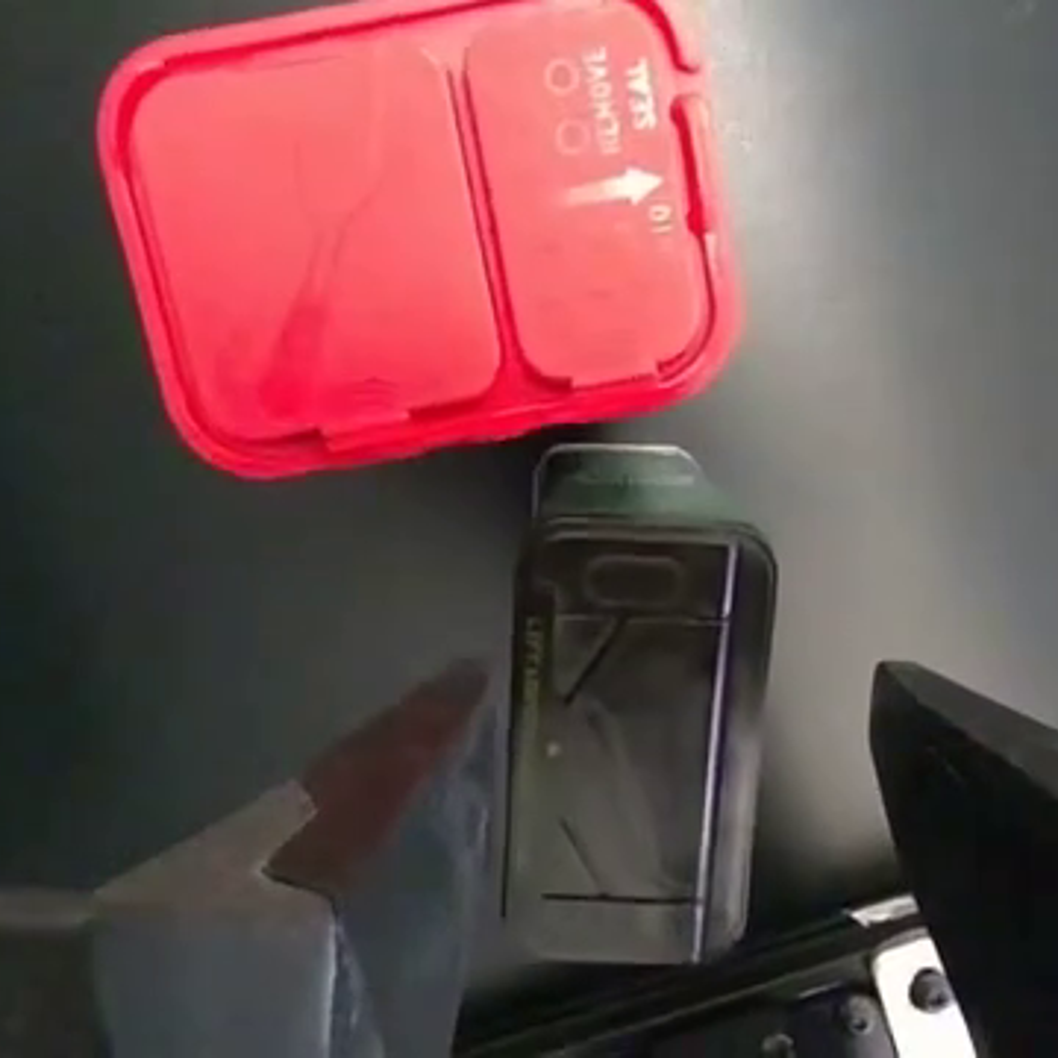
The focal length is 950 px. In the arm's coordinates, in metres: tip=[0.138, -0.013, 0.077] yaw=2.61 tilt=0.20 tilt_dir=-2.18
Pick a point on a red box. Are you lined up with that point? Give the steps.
Red box: at (415, 189)
Spot straight below the gripper: (688, 690)
Gap right in the picture ≈ -0.029 m
Gap up in the picture ≈ 0.055 m
Picture right, in the arm's axes = (cos(yaw), sin(yaw)) = (cos(2.61), sin(2.61)) = (-0.862, 0.507)
Picture up, in the arm's axes = (-sin(yaw), cos(yaw)) = (-0.507, -0.862)
Move = gap right × picture right + gap up × picture up = -0.029 × (-0.862, 0.507) + 0.055 × (-0.507, -0.862) = (-0.003, -0.062) m
Goal = tip + move = (0.138, -0.013) + (-0.003, -0.062) = (0.135, -0.075) m
Distance to move = √((-0.003)² + (-0.062)²) = 0.062 m
Lined up (within 0.02 m)? 0.062 ≥ 0.02, so no
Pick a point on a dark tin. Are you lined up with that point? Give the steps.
Dark tin: at (650, 568)
Spot straight below the gripper: (688, 690)
Gap right in the picture ≈ -0.004 m
Gap up in the picture ≈ 0.014 m
Picture right, in the arm's axes = (cos(yaw), sin(yaw)) = (cos(2.61), sin(2.61)) = (-0.862, 0.507)
Picture up, in the arm's axes = (-sin(yaw), cos(yaw)) = (-0.507, -0.862)
Move = gap right × picture right + gap up × picture up = -0.004 × (-0.862, 0.507) + 0.014 × (-0.507, -0.862) = (-0.004, -0.014) m
Goal = tip + move = (0.138, -0.013) + (-0.004, -0.014) = (0.134, -0.027) m
Distance to move = √((-0.004)² + (-0.014)²) = 0.015 m
Lined up (within 0.02 m)? 0.015 < 0.02, so yes
